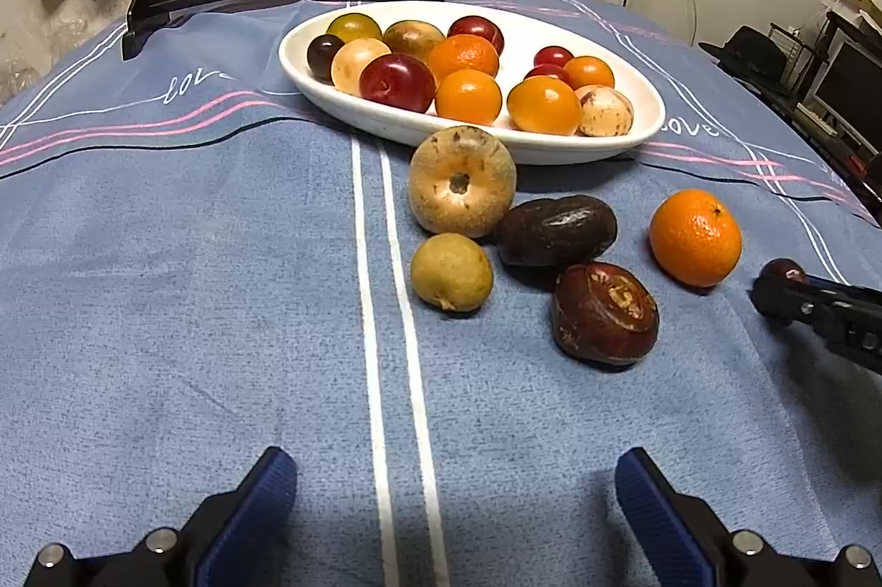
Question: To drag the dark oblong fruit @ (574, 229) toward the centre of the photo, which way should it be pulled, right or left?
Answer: left

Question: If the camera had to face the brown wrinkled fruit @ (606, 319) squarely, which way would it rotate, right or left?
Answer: right

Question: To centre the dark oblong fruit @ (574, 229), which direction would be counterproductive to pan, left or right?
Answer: left

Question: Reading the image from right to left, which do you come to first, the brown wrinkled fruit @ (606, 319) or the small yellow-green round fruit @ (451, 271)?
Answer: the brown wrinkled fruit

